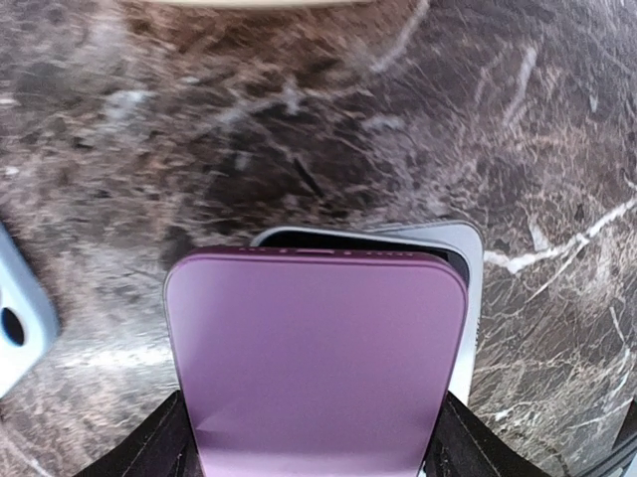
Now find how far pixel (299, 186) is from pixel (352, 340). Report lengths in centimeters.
That's roughly 5.5 centimeters.

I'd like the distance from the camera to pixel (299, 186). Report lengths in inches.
Pixel (299, 186) sits about 4.3 inches away.

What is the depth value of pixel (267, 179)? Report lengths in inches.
Its depth is about 4.3 inches.

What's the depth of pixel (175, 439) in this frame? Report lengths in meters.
That's 0.078 meters.

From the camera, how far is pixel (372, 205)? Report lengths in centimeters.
Roughly 11.3 centimeters.

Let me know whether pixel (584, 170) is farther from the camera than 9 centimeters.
Yes

